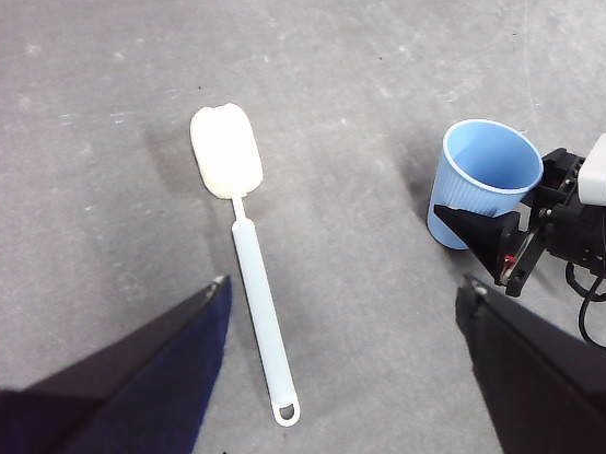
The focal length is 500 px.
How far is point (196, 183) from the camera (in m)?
0.471
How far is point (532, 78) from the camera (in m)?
0.683
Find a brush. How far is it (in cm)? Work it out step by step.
Location: (249, 267)
Edge pixels: (214, 107), (299, 415)
Size in pixels = √((299 - 214)² + (415 - 107)²) = 320 px
True size ≈ 26.9 cm
Distance from the camera = focal length × true size / size in pixels = 500 × 26.9 / 320 = 42.0 cm
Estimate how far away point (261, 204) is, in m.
0.473
